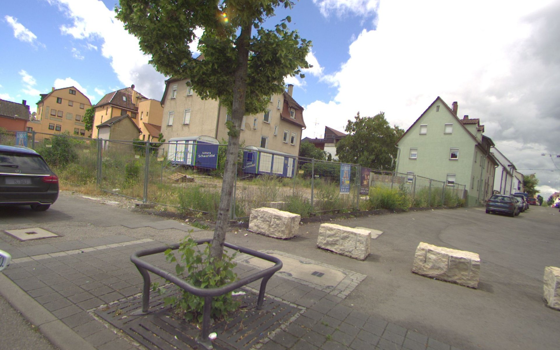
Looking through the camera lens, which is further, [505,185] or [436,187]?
[505,185]

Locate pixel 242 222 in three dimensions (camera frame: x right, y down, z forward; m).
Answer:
(-1.03, 1.01, 7.64)

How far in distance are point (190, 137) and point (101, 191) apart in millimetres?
14646

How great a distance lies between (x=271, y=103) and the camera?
4300 mm

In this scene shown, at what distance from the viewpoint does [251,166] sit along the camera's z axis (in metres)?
26.9

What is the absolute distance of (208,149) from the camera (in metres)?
23.7

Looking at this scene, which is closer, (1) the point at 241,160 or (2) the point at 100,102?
(1) the point at 241,160

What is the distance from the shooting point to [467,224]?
14.1m

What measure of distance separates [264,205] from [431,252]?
15.7 feet

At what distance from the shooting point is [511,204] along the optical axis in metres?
22.2

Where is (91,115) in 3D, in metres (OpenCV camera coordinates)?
(-43.13, -14.74, 65.30)

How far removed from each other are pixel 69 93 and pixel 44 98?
237 inches

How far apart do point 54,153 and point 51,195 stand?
35.2 ft

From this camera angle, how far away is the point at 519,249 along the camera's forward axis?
30.3 ft

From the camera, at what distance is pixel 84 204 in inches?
336

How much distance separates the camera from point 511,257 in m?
7.73

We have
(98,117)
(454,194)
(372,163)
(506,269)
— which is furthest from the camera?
(98,117)

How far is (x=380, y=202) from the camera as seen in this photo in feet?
45.7

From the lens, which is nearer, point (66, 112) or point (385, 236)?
point (385, 236)

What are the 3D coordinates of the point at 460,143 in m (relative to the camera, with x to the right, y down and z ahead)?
(17.85, -3.74, 28.64)

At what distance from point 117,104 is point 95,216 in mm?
60345

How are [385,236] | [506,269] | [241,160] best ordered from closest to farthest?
[241,160] → [506,269] → [385,236]

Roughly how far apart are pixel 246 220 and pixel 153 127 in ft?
182
